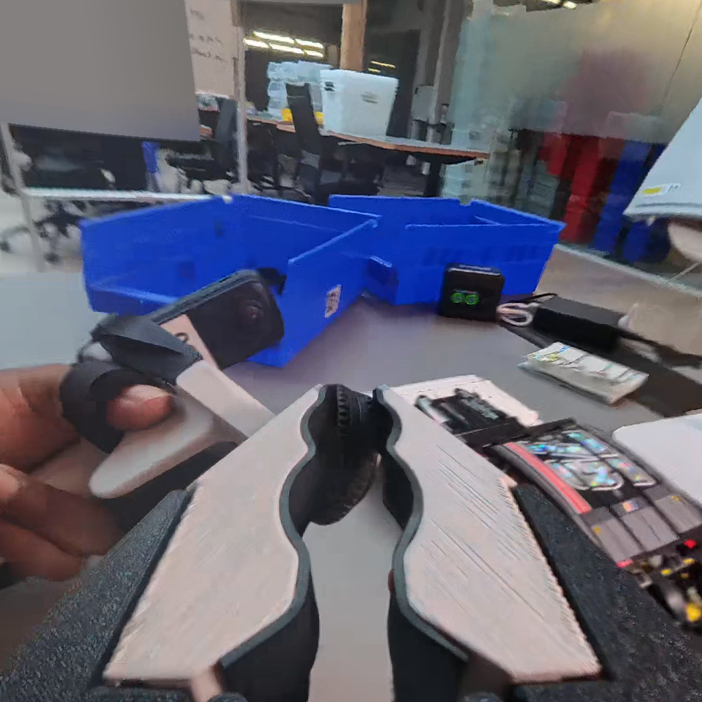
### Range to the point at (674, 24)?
The point at (674, 24) is at a depth of 404.2 centimetres.

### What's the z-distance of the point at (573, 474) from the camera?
The point at (573, 474) is at a depth of 23.0 centimetres.

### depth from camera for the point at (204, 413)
In this image, the depth of the point at (204, 413) is roughly 17.1 centimetres.

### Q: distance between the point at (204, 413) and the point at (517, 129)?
The 3D distance between the point at (204, 413) and the point at (517, 129) comes to 600.2 centimetres.

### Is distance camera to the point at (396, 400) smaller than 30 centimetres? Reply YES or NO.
YES.

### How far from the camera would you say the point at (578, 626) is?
From the lens, the point at (578, 626) is about 6.3 centimetres away.

